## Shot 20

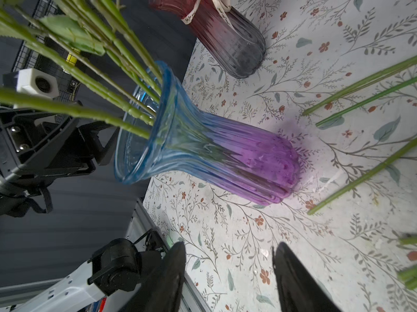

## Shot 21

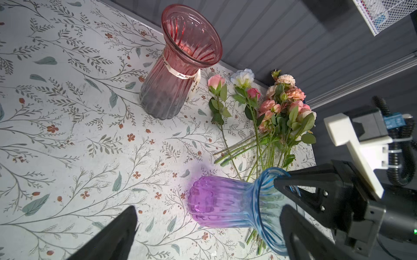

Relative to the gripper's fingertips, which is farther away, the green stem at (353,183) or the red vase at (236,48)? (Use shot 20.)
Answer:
the red vase
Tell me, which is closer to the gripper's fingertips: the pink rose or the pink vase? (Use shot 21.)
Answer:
the pink vase
